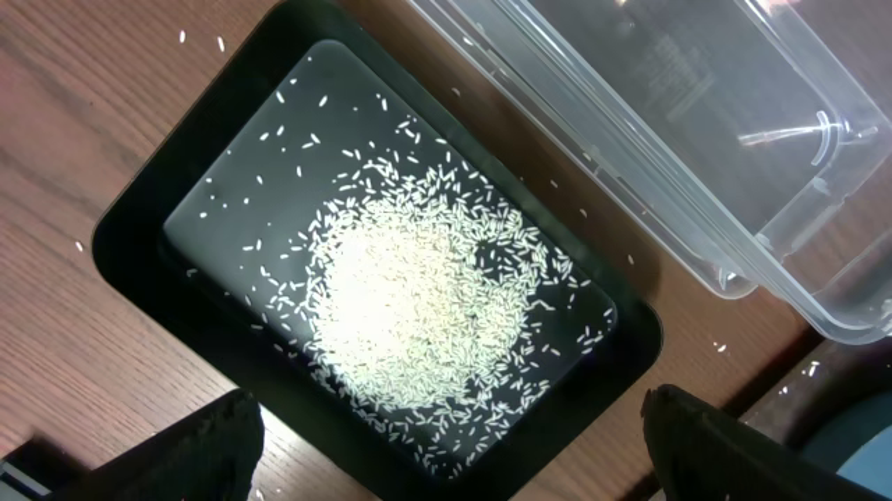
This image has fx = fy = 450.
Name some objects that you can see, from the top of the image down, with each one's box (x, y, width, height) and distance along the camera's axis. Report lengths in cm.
1. clear plastic container: [413, 0, 479, 344]; 26.5 cm
2. black rectangular tray: [93, 0, 569, 500]; 25.4 cm

